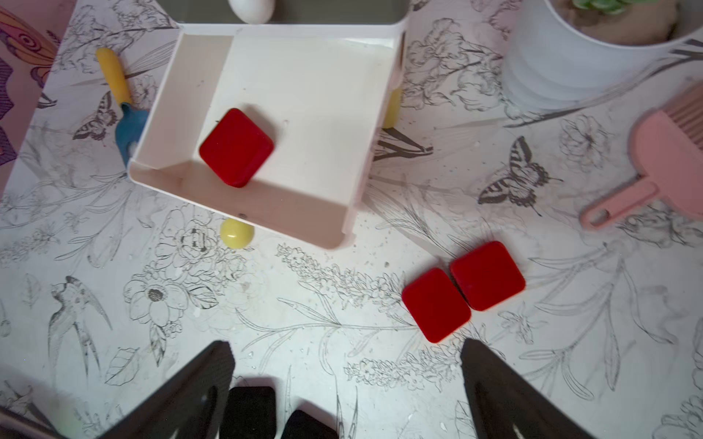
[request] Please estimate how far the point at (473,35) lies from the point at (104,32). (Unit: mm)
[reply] 592
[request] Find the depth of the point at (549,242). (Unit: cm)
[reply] 27.1
